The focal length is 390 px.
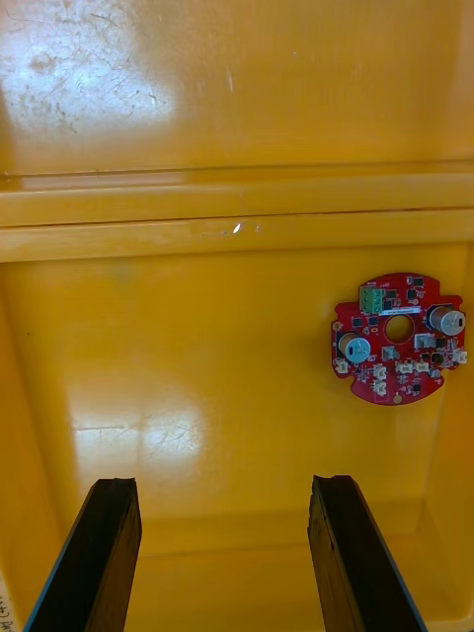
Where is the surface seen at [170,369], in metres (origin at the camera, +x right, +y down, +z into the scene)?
(-0.039, 0.043, 0.266)

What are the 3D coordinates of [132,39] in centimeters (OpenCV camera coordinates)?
(-5.0, -13.9, 20.1)

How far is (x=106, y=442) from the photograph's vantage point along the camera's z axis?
28.4 cm

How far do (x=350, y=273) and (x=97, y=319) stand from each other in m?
0.166

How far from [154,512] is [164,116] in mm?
288

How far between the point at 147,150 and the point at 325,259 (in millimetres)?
125

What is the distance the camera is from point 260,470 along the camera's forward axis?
0.988 ft

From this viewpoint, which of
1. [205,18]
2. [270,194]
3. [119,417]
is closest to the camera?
[270,194]

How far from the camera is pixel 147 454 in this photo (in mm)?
290

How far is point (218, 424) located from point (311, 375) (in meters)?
0.076

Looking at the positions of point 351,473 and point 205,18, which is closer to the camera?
point 205,18

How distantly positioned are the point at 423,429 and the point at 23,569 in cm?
30.7

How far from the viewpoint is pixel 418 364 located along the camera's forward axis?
0.851 feet

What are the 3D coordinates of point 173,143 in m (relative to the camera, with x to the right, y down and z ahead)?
(-0.031, -0.092, 0.219)

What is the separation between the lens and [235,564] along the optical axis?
32.2 cm

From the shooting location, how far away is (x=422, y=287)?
0.252m

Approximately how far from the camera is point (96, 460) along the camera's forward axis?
0.289 m

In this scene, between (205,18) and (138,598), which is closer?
(205,18)

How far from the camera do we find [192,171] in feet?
0.734

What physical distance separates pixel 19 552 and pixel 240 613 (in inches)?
6.71

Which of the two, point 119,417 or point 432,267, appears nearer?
point 432,267

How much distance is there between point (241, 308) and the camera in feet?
0.831

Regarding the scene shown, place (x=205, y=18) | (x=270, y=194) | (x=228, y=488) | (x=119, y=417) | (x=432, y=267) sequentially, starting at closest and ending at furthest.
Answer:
(x=270, y=194) → (x=205, y=18) → (x=432, y=267) → (x=119, y=417) → (x=228, y=488)
